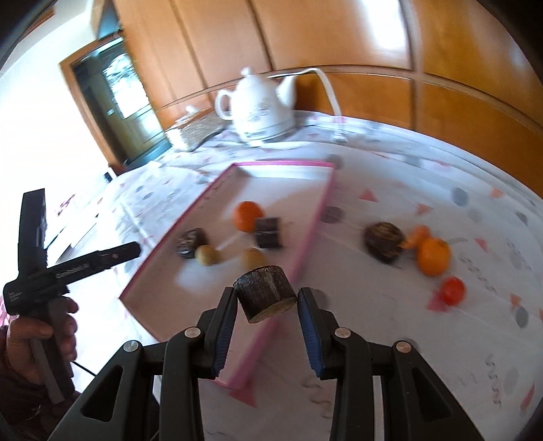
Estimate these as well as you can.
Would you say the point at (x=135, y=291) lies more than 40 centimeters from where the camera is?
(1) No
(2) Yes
(1) No
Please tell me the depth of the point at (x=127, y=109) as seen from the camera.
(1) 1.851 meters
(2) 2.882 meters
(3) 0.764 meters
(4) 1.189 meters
(2) 2.882 meters
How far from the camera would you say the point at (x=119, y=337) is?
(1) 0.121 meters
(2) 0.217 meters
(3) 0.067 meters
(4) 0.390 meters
(2) 0.217 meters
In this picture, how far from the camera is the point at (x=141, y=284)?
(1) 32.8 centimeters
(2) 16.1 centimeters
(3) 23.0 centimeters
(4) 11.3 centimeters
(3) 23.0 centimeters
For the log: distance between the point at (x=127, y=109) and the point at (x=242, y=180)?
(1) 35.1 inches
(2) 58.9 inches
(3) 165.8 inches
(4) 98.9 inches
(3) 165.8 inches
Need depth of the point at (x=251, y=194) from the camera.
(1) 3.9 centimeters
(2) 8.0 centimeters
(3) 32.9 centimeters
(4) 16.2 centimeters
(3) 32.9 centimeters
